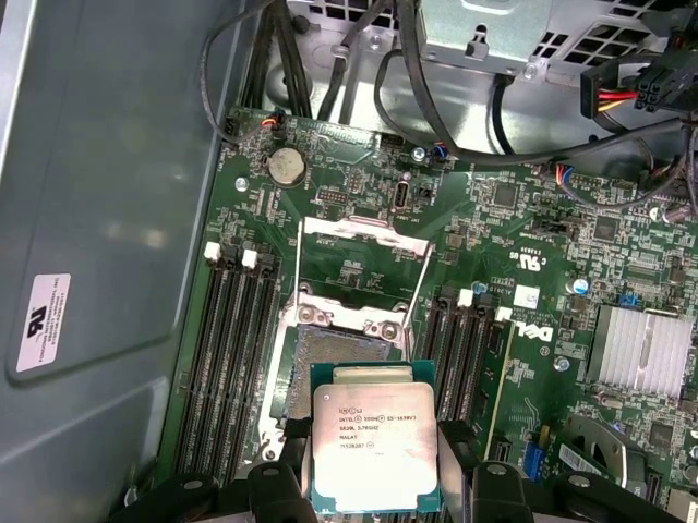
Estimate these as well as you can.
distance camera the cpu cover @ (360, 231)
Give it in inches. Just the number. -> 9.5
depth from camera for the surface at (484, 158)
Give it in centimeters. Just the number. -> 23.2
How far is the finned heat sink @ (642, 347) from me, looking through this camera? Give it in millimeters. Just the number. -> 227
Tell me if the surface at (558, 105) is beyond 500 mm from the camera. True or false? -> False.
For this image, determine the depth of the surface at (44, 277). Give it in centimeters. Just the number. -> 13.1
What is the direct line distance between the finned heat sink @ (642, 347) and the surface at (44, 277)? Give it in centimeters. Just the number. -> 27.1
